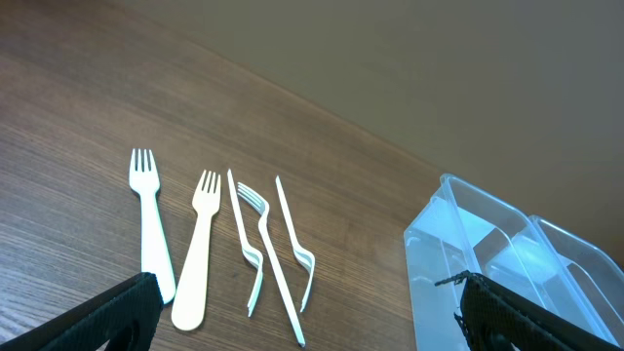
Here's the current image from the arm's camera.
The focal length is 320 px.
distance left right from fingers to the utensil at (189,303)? left: 9.1 centimetres
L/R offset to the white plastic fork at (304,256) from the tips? left: 0.8 centimetres
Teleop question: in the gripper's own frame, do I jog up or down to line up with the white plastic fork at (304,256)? down
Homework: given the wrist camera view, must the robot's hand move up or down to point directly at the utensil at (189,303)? down
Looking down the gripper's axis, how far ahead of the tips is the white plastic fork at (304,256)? 17.5 centimetres
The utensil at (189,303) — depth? 23.4 centimetres
